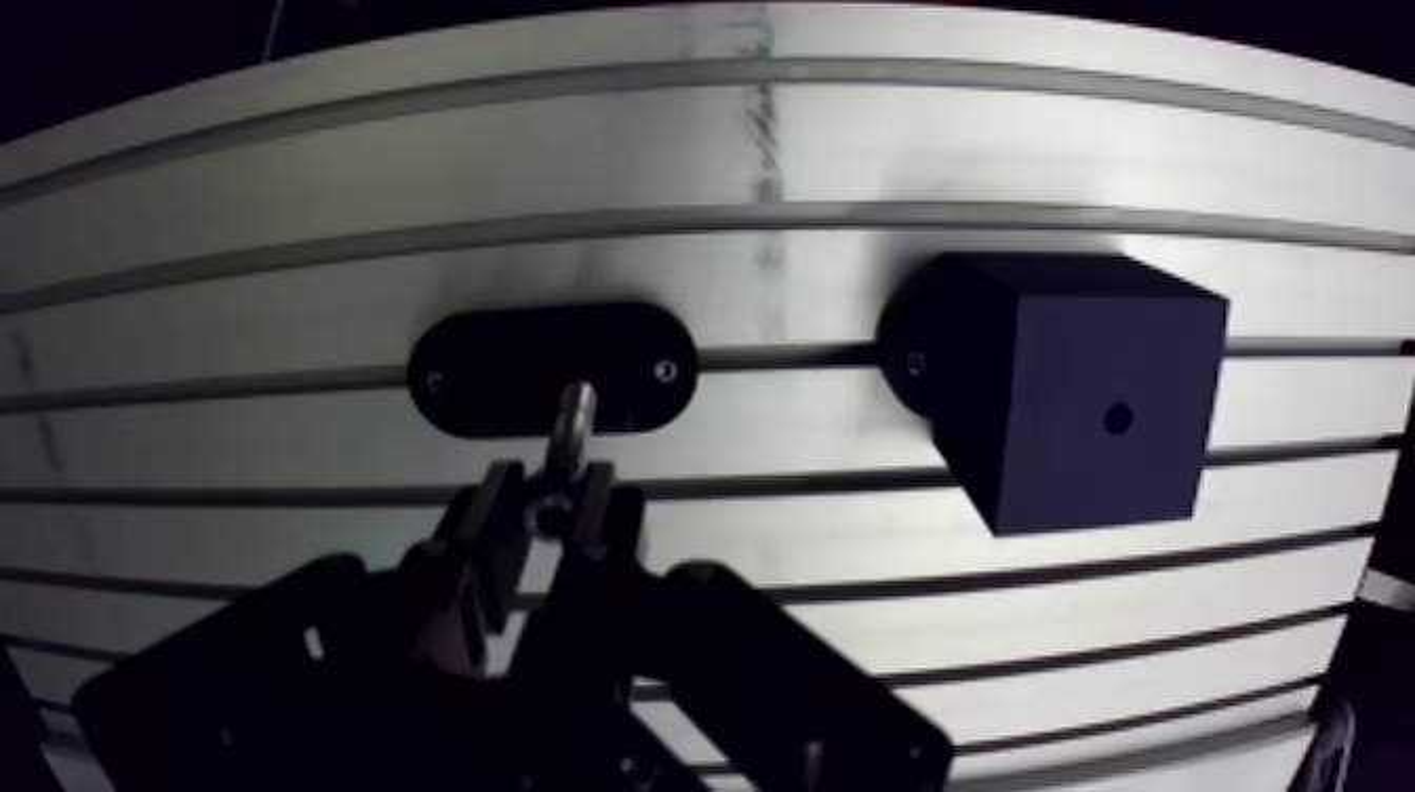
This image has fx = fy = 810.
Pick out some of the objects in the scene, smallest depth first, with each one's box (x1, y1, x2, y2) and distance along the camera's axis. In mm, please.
black box with hole: [878, 253, 1228, 535], 214 mm
black oval plate: [406, 303, 699, 438], 273 mm

